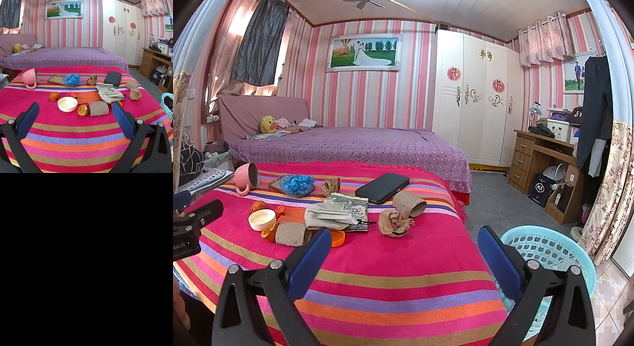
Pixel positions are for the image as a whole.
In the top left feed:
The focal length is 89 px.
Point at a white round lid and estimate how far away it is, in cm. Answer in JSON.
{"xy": [67, 104], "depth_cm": 26.8}
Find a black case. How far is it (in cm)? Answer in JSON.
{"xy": [113, 76], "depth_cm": 45.1}
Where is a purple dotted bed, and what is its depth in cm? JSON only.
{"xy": [61, 57], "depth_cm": 115.2}
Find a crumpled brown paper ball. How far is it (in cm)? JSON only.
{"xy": [135, 94], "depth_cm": 27.0}
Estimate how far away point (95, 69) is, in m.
0.54
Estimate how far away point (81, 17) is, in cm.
247.2
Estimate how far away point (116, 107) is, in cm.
9.7
